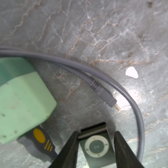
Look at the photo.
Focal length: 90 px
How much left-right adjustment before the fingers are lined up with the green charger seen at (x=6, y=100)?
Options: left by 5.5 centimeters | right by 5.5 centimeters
left by 5.5 centimeters
